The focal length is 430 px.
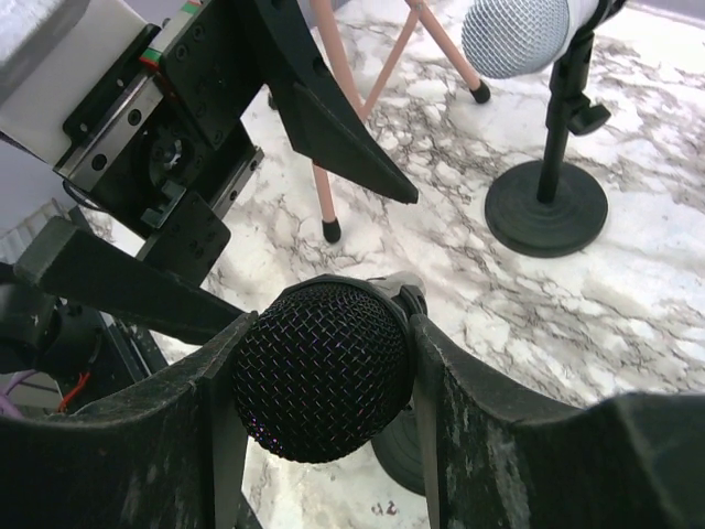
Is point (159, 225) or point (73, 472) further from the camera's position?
point (159, 225)

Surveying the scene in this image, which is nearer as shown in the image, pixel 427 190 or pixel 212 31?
pixel 212 31

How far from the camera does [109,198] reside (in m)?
0.160

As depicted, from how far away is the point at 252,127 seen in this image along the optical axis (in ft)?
2.014

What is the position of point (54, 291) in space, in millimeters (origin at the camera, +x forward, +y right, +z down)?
(126, -89, 7)

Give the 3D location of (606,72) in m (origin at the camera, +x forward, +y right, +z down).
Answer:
(0.501, 0.294, -0.229)

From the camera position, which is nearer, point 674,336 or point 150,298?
point 150,298

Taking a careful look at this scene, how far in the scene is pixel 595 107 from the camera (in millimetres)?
299

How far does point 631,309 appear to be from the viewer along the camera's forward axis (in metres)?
0.368

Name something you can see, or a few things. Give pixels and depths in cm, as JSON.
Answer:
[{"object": "white microphone", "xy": [518, 33], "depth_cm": 19.2}, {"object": "marble table", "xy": [618, 331], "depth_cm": 36.3}, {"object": "black round-based holder", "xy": [548, 206], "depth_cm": 41.1}, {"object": "black microphone", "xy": [320, 386], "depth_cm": 10.0}]

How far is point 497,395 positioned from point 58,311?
1.642ft

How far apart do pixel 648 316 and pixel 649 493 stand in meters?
0.402

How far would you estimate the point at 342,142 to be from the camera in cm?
20.5

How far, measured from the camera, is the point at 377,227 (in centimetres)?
47.5

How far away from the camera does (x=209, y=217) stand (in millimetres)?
202

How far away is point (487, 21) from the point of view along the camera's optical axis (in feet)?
0.645

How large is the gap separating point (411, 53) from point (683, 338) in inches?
18.92

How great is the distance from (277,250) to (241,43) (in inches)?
13.12
